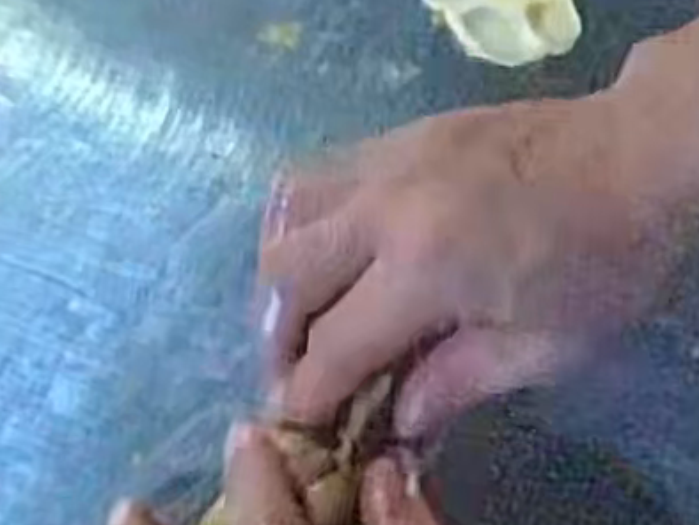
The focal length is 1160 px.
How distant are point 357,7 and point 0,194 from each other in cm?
15.0

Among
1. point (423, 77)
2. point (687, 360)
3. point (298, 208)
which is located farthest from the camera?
point (423, 77)

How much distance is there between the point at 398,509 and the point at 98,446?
4.22 inches

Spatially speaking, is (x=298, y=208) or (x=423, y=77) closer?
(x=298, y=208)

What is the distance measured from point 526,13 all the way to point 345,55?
0.074m

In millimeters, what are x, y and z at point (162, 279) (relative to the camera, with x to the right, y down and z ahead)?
(-65, 6, 415)

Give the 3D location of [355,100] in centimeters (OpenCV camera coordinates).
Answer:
(0.2, -6.2, 43.8)

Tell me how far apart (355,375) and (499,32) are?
16.4 centimetres

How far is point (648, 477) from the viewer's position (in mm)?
383

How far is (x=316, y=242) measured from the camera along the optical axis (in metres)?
0.350

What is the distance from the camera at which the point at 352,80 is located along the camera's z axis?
43.8 cm

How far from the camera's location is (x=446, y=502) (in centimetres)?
37.7

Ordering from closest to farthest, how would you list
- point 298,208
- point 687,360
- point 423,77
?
point 298,208 < point 687,360 < point 423,77

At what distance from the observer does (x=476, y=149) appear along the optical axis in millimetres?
338

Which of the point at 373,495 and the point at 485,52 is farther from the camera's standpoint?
the point at 485,52

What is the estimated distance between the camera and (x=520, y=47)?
44.3 cm

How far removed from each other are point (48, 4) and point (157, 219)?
4.18 inches

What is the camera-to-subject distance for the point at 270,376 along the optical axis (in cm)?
39.2

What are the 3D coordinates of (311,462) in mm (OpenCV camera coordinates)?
(-12, 63, 372)

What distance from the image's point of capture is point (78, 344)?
0.411 meters

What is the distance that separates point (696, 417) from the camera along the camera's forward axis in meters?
0.388

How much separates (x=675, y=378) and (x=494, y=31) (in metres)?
0.151
